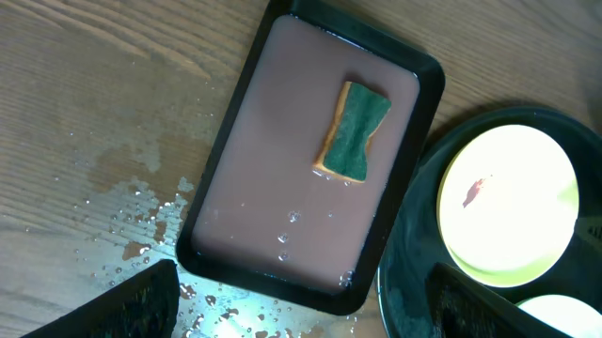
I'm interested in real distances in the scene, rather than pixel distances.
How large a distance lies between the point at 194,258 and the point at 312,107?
19.0 cm

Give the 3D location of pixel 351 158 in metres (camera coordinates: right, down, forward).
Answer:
(0.047, -0.011, 0.298)

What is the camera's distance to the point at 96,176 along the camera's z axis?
0.283m

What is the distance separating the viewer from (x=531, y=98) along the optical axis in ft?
1.197

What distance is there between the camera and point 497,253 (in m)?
0.363

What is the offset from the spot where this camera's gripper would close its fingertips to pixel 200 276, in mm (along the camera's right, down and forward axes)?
(-93, 66, 187)

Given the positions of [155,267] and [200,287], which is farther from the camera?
[200,287]

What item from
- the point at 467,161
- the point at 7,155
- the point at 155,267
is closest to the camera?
the point at 155,267

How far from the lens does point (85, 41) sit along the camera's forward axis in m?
0.276

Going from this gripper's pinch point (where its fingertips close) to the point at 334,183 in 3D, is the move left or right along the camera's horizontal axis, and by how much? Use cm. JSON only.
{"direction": "right", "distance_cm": 3.4}

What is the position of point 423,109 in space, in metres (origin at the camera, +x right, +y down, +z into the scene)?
(0.129, -0.064, 0.325)

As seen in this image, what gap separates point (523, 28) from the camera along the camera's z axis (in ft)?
1.173

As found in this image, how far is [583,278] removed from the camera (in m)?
0.389

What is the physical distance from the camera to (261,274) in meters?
0.314

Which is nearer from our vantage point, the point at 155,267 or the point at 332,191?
the point at 155,267

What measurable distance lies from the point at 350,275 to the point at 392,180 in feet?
0.370

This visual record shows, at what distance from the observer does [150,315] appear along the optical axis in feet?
0.264

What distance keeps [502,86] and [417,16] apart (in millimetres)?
133

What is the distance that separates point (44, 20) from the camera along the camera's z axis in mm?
269

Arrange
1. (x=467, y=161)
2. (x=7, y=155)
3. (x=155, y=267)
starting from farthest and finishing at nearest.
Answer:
(x=467, y=161), (x=7, y=155), (x=155, y=267)

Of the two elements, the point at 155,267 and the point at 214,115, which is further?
the point at 214,115

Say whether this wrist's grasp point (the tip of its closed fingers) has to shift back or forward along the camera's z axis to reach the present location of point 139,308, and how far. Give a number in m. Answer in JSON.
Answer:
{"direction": "back", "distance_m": 0.021}

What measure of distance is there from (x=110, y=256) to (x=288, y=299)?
176 mm

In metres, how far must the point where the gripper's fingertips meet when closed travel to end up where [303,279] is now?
0.242

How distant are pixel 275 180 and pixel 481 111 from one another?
0.252 m

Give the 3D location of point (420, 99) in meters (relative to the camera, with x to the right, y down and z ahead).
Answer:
(0.128, -0.076, 0.331)

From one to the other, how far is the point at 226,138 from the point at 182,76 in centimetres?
7.2
